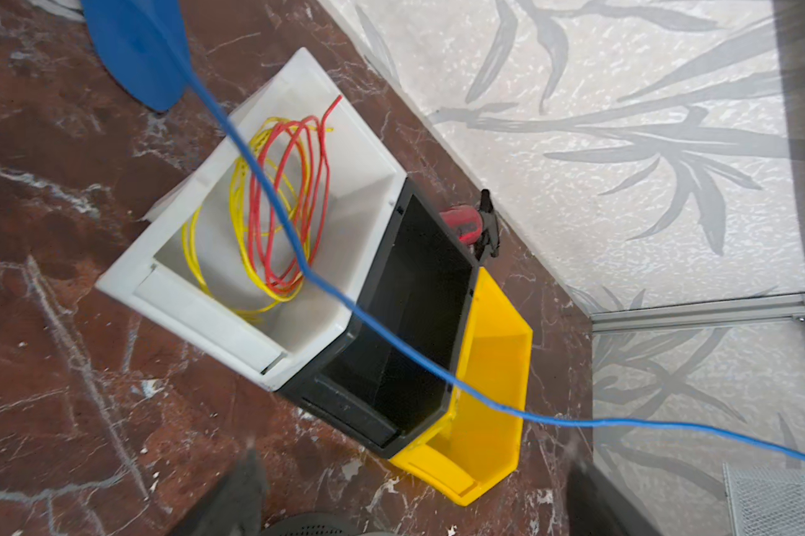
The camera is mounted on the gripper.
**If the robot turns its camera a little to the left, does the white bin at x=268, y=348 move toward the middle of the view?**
yes

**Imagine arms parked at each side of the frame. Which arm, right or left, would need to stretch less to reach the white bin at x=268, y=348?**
left

